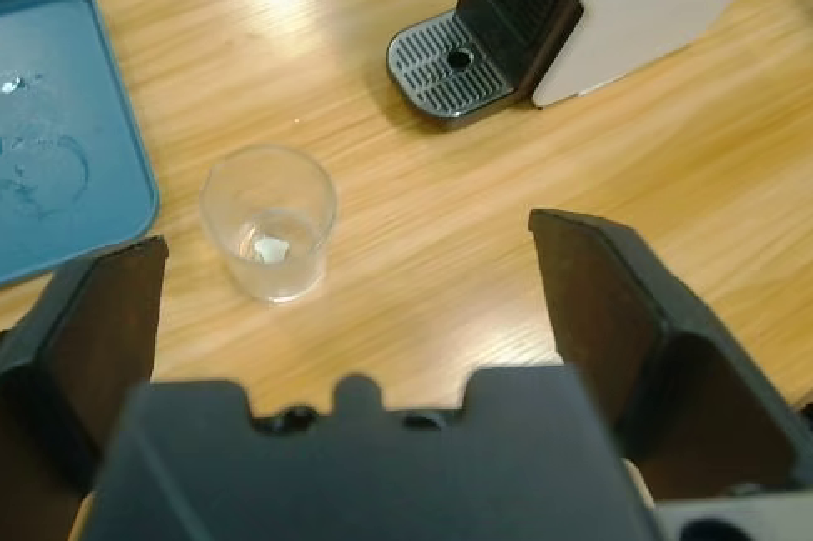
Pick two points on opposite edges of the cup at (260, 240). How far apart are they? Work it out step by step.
Actual size ≈ 9.1 cm
Edges: (249, 293), (280, 148)
Apparent size = sqrt((280 - 249)^2 + (293 - 148)^2) = 148 px
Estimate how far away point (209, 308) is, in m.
0.324
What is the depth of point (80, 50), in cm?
37.3
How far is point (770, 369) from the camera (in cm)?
33.6
